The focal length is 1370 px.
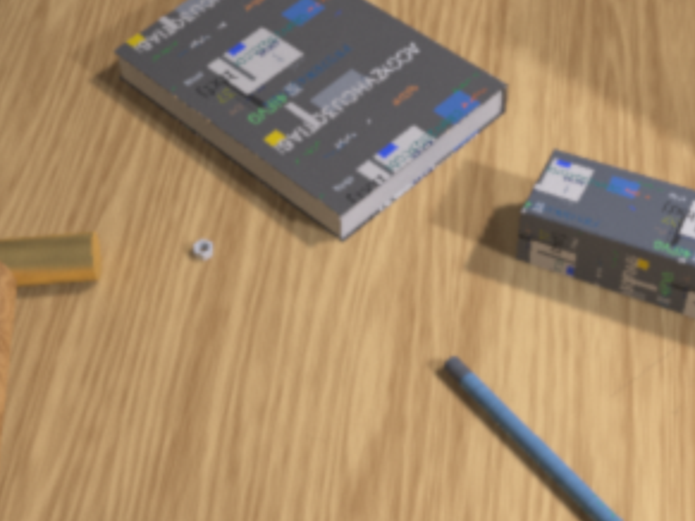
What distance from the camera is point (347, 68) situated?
31.14 inches

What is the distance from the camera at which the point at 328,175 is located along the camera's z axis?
0.740 m

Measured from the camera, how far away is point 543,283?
71.7 centimetres

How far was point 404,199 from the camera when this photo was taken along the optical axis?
0.757 metres

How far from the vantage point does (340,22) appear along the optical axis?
81.6 centimetres
